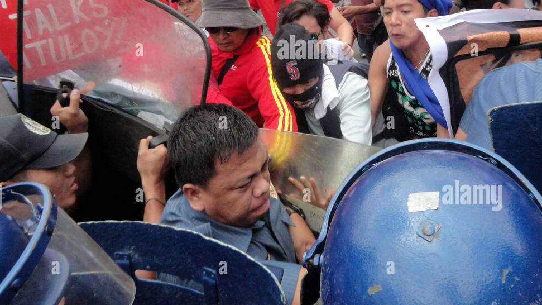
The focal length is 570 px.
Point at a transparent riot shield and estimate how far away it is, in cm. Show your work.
Position in the image: (109, 45)
Opposite edges: (19, 7), (206, 86)
Size in pixels = √((206 - 19)² + (86 - 7)²) = 203 px
Real size ≈ 55.6 cm
Depth = focal length · real size / size in pixels = 570 · 55.6 / 203 = 156.1 cm
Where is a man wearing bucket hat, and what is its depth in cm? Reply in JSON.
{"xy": [243, 57], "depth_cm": 220.7}
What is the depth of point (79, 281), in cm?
103.2
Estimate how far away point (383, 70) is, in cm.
210.3
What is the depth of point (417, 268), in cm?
96.0
